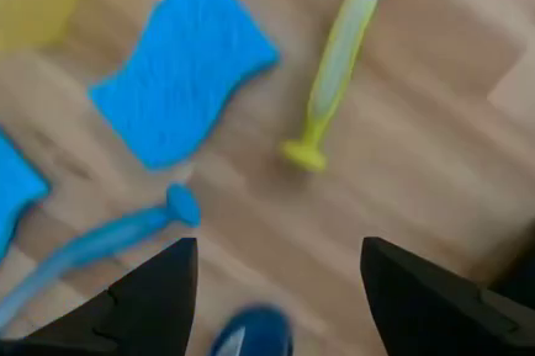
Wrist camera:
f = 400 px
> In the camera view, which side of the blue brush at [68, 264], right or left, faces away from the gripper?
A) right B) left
B
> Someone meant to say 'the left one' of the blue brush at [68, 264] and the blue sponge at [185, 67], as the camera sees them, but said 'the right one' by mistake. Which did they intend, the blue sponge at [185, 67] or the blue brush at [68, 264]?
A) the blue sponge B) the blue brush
B
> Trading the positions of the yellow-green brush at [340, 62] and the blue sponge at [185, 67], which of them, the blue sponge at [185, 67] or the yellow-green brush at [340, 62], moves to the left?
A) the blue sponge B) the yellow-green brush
B
